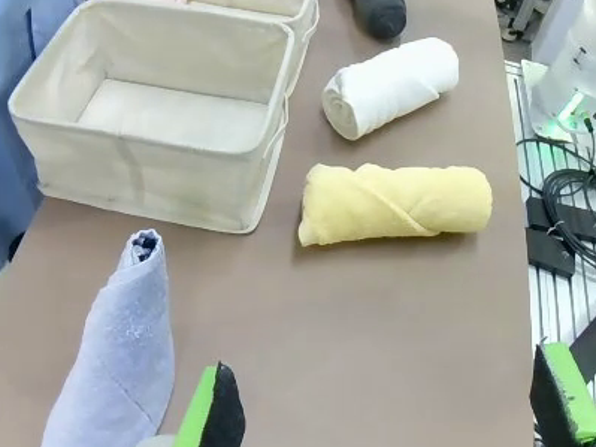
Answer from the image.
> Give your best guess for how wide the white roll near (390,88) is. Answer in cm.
I'd put it at 8.9 centimetres.
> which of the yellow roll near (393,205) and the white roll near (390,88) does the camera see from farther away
The white roll sits farther back.
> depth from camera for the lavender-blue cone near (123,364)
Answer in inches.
Looks like 16.1 inches.
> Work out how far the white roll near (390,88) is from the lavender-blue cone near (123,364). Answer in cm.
approx 47.2 centimetres
